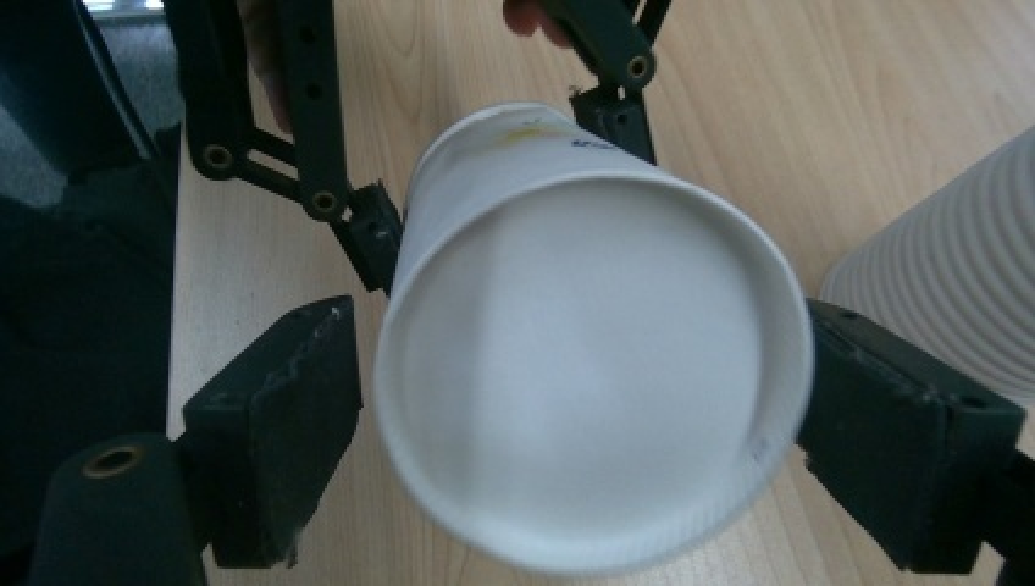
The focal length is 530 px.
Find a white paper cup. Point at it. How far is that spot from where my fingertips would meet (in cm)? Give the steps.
Where the fingertips would meet: pixel (558, 323), depth: about 11.2 cm
White paper cup: pixel (530, 350), depth: about 8.5 cm
Forward = object depth - fingertip depth = 8.5 - 11.2 = -2.7 cm
Right of the fingertips: about -0.7 cm
Down from the fingertips: about 0.3 cm
Total distance = sqrt(forward^2 + right^2 + down^2) = sqrt((-2.7)^2 + (-0.7)^2 + 0.3^2) = 2.8 cm
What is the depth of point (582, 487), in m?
0.081
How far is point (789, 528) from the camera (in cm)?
18.0
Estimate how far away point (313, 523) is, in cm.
17.1
